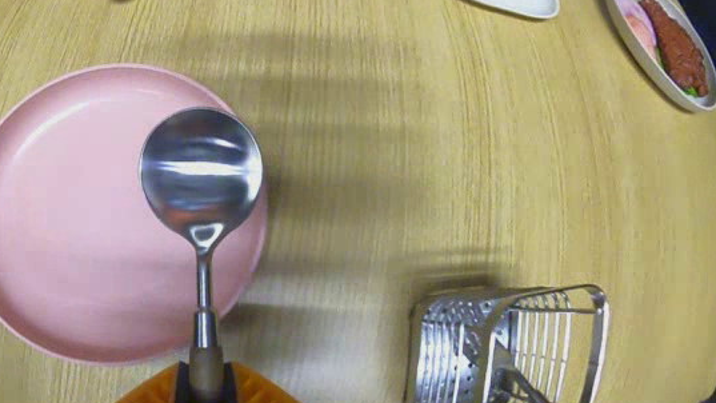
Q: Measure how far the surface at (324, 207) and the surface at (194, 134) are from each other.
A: 14.5 cm.
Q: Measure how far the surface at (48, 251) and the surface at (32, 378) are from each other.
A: 10.6 cm.
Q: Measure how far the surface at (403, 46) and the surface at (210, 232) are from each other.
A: 24.6 cm.
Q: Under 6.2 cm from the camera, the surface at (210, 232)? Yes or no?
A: No.
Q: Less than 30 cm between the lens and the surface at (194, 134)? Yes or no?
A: Yes.
